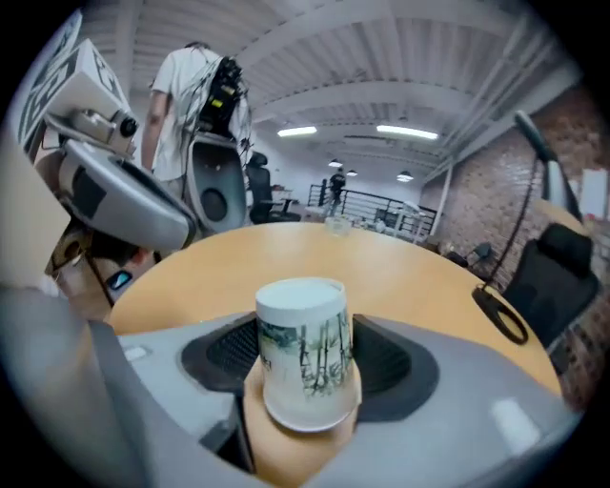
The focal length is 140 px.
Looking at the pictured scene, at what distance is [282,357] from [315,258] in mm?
308

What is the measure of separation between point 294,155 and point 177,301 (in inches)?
215.15

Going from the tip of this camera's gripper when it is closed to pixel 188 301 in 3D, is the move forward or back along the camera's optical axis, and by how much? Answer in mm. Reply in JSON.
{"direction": "forward", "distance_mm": 72}

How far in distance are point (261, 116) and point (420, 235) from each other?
5390 mm

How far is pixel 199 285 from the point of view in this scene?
0.708ft

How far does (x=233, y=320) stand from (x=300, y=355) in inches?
1.63

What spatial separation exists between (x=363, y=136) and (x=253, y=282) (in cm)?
510.6

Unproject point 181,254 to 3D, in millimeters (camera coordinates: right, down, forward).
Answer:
(-305, 28, 286)

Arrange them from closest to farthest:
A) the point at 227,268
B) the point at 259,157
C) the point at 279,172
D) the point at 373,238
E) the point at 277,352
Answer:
the point at 277,352 < the point at 227,268 < the point at 373,238 < the point at 259,157 < the point at 279,172

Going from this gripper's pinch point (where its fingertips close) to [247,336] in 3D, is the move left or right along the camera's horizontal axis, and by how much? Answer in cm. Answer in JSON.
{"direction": "left", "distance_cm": 2.8}

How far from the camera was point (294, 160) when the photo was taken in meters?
4.66

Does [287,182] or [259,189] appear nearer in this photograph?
[259,189]

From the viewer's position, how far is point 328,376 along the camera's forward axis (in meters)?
0.06

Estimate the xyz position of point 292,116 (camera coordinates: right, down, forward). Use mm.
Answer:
(-413, -3630, 3323)

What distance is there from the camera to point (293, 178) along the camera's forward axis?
4.85 meters

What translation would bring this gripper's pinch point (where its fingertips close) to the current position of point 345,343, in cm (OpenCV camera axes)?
(2.9, 0.5, -3.5)

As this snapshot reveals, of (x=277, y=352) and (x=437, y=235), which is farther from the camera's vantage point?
(x=437, y=235)

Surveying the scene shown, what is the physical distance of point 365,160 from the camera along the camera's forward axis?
460.8cm

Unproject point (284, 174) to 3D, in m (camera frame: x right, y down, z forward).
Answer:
(-0.781, -2.431, 4.783)

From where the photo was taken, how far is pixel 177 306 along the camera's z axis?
0.17 metres

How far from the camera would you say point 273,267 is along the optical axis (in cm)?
30.7

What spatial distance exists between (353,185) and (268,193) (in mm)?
4100

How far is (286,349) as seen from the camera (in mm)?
63

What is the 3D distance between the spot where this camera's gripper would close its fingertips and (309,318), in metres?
0.05

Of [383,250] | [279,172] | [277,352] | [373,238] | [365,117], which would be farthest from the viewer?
[279,172]

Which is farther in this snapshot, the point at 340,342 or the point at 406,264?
the point at 406,264

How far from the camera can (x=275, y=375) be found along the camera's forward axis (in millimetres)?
64
